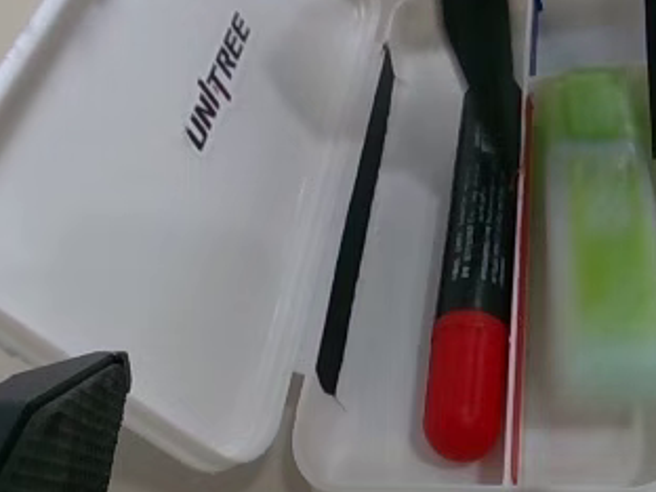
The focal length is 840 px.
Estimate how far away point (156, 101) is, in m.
0.18
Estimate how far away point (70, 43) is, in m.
0.16
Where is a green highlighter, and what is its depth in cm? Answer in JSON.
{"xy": [612, 297], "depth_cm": 17.8}
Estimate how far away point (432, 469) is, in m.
0.18
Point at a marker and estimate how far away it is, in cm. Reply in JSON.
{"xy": [467, 358], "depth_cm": 17.5}
